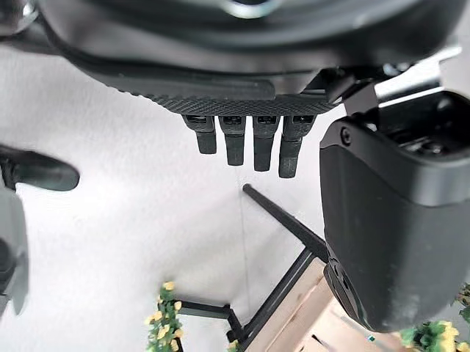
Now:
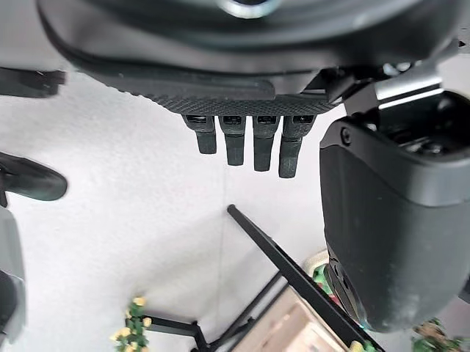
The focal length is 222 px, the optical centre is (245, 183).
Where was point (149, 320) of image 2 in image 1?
[179, 303]
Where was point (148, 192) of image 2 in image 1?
[160, 176]
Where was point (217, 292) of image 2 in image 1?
[245, 274]
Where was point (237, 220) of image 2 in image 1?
[255, 199]
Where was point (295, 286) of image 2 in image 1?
[323, 259]
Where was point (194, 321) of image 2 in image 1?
[226, 304]
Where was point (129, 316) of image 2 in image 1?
[160, 301]
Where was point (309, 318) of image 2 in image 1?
hidden
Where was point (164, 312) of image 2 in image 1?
[195, 296]
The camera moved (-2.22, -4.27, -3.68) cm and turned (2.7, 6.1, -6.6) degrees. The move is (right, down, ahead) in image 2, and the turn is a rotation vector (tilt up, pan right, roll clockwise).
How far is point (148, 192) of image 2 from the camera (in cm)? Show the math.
Same point in image 1: (160, 176)
Lens distortion: small
Corrected for the turn = (160, 176) rotated by (-2.7, -6.1, 6.6) degrees = (133, 175)
Shift in y = 175 - 192 = -17 px
Pixels from centre = 175 - 183 = -8 px
Depth = (focal length * move down - pixels from centre * move ahead) / shift = (222 * (-4.27) - (-8) * (-3.68)) / (-17) = (-947.94 - 29.44) / (-17) = -977.38 / (-17) = 57.5 cm
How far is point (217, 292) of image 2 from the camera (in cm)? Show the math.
Same point in image 1: (245, 274)
Lens distortion: small
Corrected for the turn = (245, 274) rotated by (-2.7, -6.1, 6.6) degrees = (210, 285)
Shift in x = 210 - 217 = -7 px, too small to triangulate
Estimated depth ≈ 86.0 cm
